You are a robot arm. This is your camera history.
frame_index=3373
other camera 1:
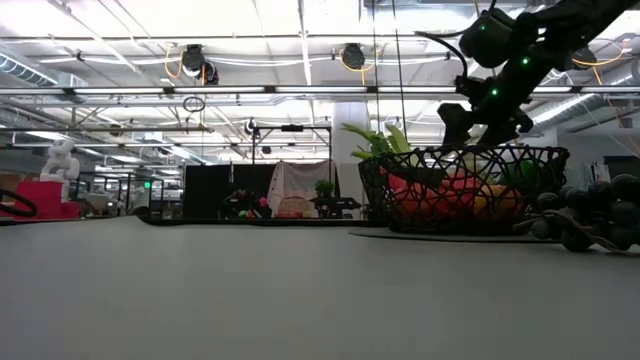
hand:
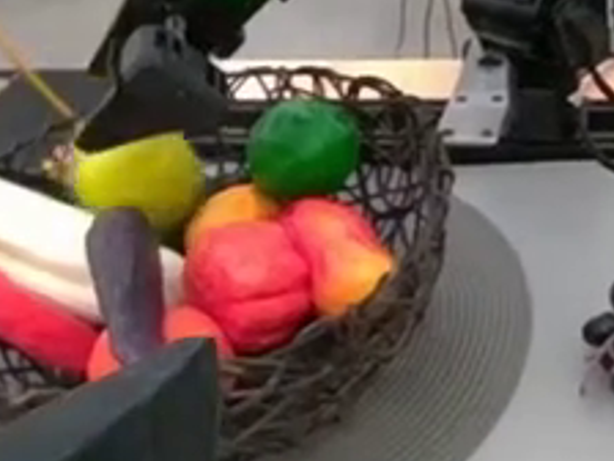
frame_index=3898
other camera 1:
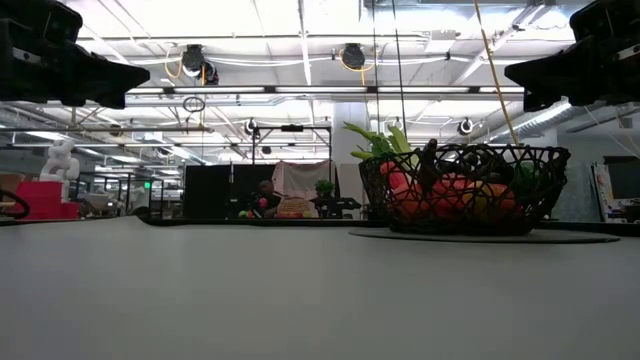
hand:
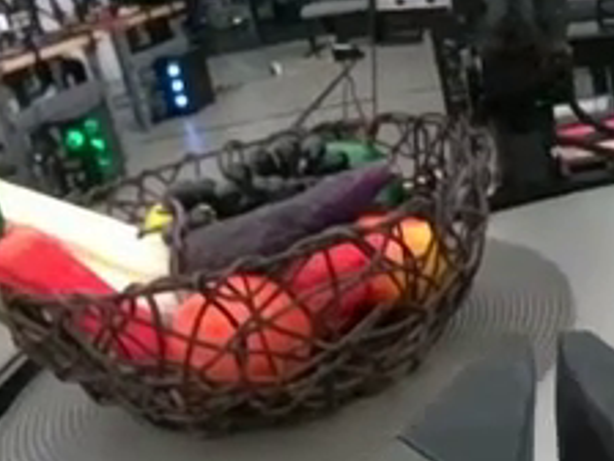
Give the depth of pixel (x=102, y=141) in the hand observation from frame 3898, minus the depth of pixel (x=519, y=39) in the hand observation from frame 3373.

188.3 inches

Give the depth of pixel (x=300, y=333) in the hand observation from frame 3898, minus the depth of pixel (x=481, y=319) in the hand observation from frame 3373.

-3.7 inches

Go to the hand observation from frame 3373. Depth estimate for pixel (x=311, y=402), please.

~17.5 inches

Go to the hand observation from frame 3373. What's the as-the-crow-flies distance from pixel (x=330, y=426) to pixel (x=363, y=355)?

~2.9 inches

